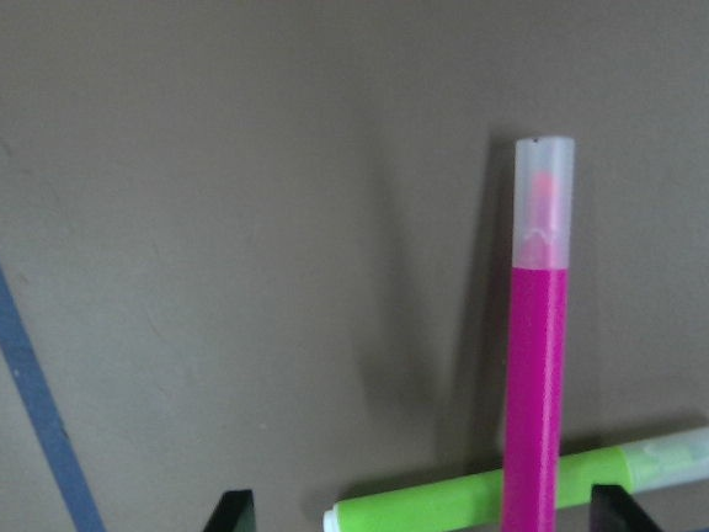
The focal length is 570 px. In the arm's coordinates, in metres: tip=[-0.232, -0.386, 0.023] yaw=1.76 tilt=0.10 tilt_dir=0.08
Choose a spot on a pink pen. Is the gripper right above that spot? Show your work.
Pink pen: pixel (544, 159)
Where the gripper would land: (413, 449)
Error right in the picture ≈ 0.036 m
Error up in the picture ≈ 0.092 m
Picture right, in the arm's axes = (cos(yaw), sin(yaw)) = (cos(1.76), sin(1.76)) = (-0.188, 0.982)
Picture up, in the arm's axes = (-sin(yaw), cos(yaw)) = (-0.982, -0.188)
Move = error right × picture right + error up × picture up = 0.036 × (-0.188, 0.982) + 0.092 × (-0.982, -0.188) = (-0.097, 0.018) m
Goal = tip + move = (-0.232, -0.386) + (-0.097, 0.018) = (-0.329, -0.368) m
Length of the move = √((-0.097)² + 0.018²) = 0.099 m
Lined up (within 0.02 m)? 0.099 ≥ 0.02, so no
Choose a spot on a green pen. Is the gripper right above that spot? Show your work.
Green pen: pixel (698, 455)
Where the gripper would land: (413, 449)
Error right in the picture ≈ 0.088 m
Error up in the picture ≈ 0.002 m
Picture right, in the arm's axes = (cos(yaw), sin(yaw)) = (cos(1.76), sin(1.76)) = (-0.188, 0.982)
Picture up, in the arm's axes = (-sin(yaw), cos(yaw)) = (-0.982, -0.188)
Move = error right × picture right + error up × picture up = 0.088 × (-0.188, 0.982) + 0.002 × (-0.982, -0.188) = (-0.019, 0.086) m
Goal = tip + move = (-0.232, -0.386) + (-0.019, 0.086) = (-0.251, -0.300) m
Length of the move = √((-0.019)² + 0.086²) = 0.088 m
Lined up (within 0.02 m)? 0.088 ≥ 0.02, so no
